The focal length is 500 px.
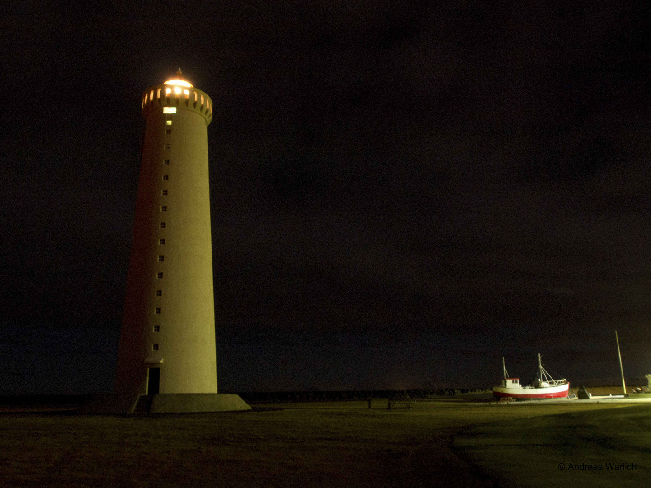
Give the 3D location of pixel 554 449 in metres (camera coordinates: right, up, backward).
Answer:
(4.87, -4.36, -10.66)

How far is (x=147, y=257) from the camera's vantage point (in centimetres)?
3347

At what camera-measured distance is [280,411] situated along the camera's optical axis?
3250cm

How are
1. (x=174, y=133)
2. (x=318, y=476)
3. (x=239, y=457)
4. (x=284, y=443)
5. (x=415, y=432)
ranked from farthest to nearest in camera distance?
(x=174, y=133) > (x=415, y=432) > (x=284, y=443) > (x=239, y=457) > (x=318, y=476)

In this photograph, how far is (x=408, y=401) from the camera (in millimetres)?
51750

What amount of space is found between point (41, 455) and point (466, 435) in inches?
482

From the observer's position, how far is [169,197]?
34.5 metres

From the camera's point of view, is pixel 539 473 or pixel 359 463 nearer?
pixel 539 473

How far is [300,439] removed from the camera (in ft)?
53.1

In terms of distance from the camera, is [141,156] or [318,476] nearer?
[318,476]

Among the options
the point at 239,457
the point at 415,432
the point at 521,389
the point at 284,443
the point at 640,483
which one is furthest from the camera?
the point at 521,389

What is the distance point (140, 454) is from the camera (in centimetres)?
1307

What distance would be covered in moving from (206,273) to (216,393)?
26.5 ft

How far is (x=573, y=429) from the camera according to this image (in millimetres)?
13391

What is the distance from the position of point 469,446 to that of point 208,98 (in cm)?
3298

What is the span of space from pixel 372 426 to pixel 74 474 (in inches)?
500

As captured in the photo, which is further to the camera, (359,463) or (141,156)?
(141,156)

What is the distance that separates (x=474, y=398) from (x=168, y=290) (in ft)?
181

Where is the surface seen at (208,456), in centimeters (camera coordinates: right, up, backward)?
(-295, -537, -1267)

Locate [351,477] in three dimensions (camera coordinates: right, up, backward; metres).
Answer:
(0.50, -4.59, -9.84)

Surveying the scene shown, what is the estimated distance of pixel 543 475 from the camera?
8.42 metres

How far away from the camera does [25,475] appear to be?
34.2ft

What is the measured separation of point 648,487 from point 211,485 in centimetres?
718
